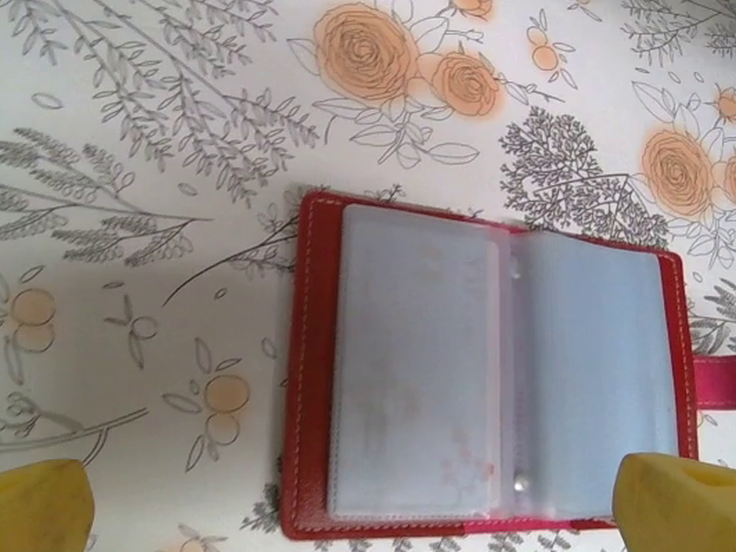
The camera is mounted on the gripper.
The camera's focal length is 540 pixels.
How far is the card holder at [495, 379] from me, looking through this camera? ~179 millimeters.
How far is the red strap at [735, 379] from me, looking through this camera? ~209 millimeters.
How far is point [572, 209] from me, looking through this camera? ~215 millimeters.
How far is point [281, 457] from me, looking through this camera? ~157 millimeters.
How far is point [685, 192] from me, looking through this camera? ~239 millimeters.
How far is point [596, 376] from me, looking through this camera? ~198 millimeters.
